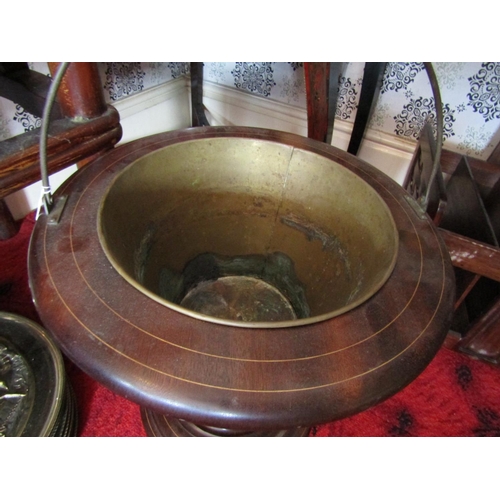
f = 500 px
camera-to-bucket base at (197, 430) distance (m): 0.571
